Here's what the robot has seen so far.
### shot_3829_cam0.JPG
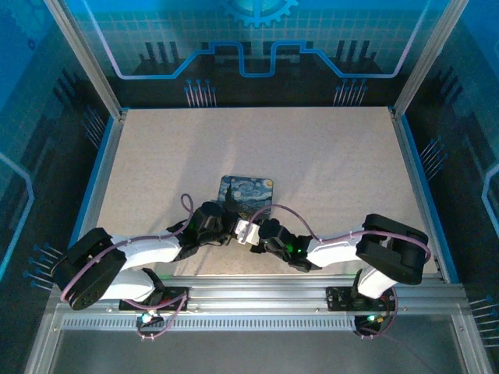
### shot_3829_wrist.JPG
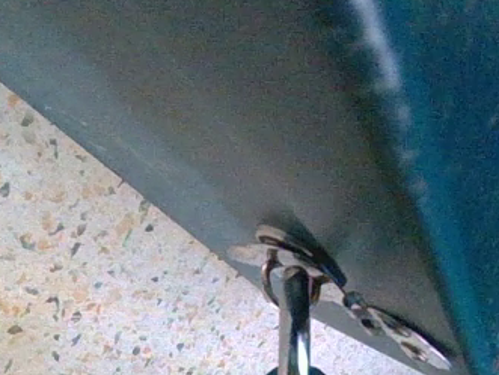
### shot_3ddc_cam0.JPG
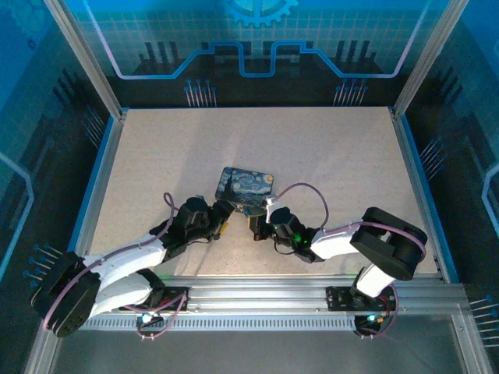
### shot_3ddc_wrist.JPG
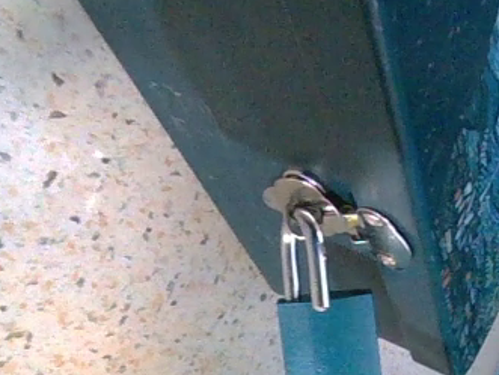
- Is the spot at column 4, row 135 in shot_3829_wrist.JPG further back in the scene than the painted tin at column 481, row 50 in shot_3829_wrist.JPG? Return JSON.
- {"result": true}
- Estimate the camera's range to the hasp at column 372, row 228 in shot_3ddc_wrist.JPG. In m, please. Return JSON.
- {"result_m": 0.124}
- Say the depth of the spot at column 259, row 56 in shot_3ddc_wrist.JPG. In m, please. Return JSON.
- {"result_m": 0.103}
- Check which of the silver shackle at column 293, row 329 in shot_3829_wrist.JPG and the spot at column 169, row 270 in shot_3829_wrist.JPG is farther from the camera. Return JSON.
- {"result": "spot at column 169, row 270 in shot_3829_wrist.JPG"}
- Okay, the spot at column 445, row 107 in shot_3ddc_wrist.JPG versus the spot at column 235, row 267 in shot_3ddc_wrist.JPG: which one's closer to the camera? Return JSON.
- {"result": "spot at column 445, row 107 in shot_3ddc_wrist.JPG"}
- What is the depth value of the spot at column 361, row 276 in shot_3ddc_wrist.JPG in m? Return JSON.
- {"result_m": 0.149}
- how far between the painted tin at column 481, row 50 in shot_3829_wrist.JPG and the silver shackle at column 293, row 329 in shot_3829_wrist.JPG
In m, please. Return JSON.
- {"result_m": 0.049}
